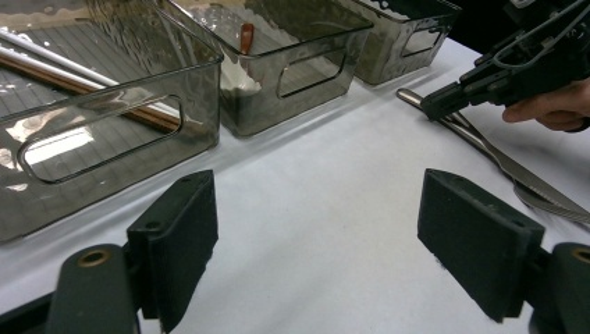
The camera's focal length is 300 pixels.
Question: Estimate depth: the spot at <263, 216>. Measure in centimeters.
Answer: ~20.7 cm

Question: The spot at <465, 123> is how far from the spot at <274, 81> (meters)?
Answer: ~0.224 m

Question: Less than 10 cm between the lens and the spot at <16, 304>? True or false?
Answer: False

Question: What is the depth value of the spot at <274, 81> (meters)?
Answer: ~0.232 m

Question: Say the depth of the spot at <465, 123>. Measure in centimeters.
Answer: ~32.8 cm

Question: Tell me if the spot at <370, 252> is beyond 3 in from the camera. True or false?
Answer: True

